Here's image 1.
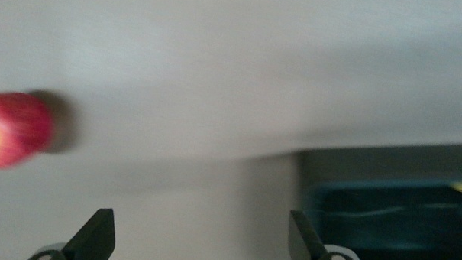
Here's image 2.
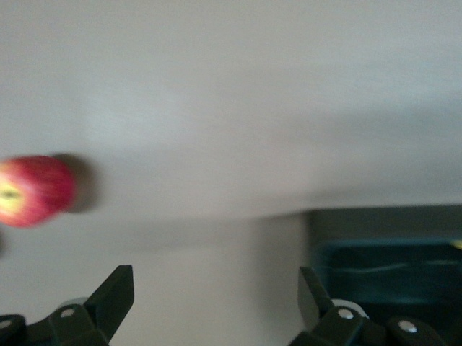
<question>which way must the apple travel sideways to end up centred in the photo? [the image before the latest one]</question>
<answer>Right</answer>
